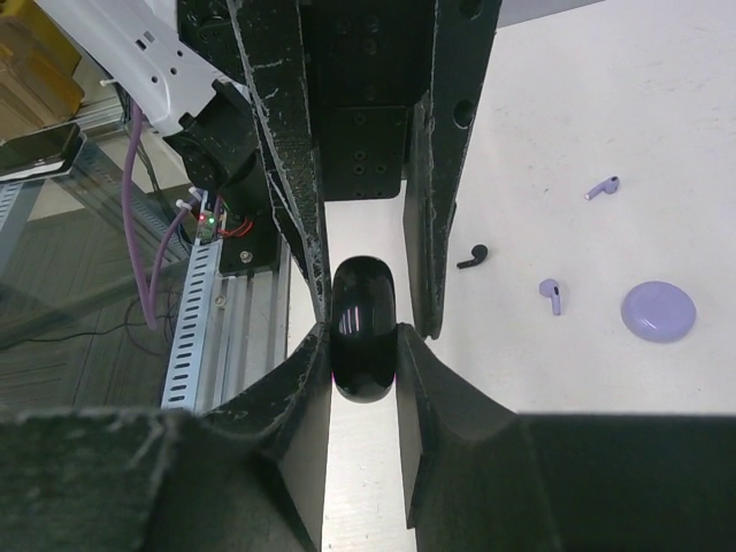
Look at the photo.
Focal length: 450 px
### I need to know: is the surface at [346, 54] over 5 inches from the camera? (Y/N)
Y

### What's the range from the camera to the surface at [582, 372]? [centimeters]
About 35.2 centimeters

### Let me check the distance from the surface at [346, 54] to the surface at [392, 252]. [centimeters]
About 30.4 centimeters

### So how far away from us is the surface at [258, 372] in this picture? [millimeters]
About 428 millimeters

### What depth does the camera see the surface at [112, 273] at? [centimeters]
About 101.4 centimeters

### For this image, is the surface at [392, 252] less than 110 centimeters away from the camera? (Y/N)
Y

